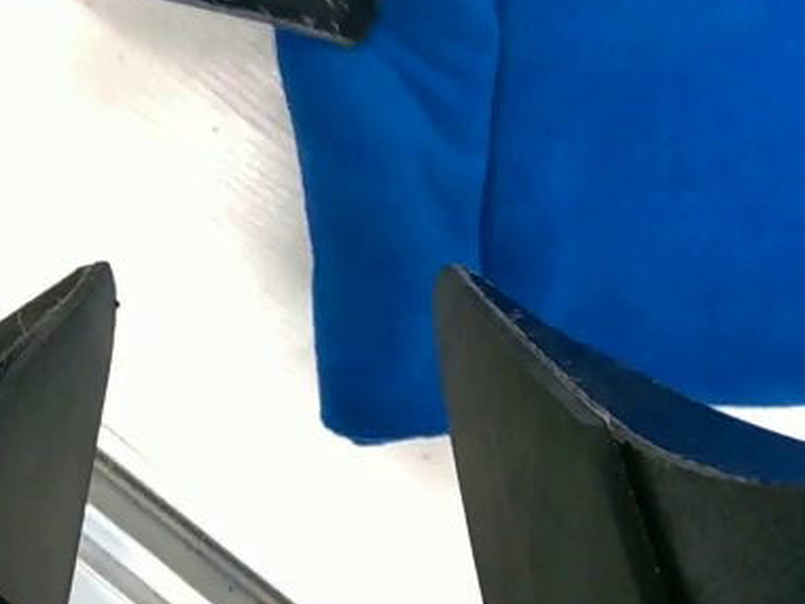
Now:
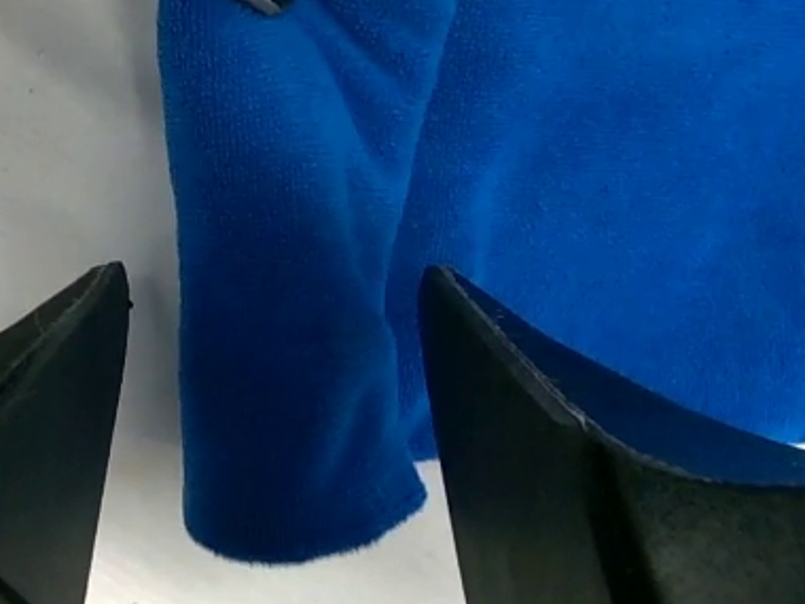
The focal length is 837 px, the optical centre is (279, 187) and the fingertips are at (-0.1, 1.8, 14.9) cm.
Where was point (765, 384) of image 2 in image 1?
out of view
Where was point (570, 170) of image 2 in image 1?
[642, 142]
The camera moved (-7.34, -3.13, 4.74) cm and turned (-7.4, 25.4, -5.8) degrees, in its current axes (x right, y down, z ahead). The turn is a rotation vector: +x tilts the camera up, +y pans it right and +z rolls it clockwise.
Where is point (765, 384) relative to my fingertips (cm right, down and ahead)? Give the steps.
Match in image 1: out of view, so can't triangulate
Depth ≈ 19.1 cm
Right of the camera ≈ 11.2 cm
Down from the camera ≈ 4.6 cm
Offset = (right, down, depth) − fingertips = (11.2, 4.6, 19.1) − (-0.1, 1.8, 14.9) = (11.3, 2.8, 4.2) cm
Between the fingers? no
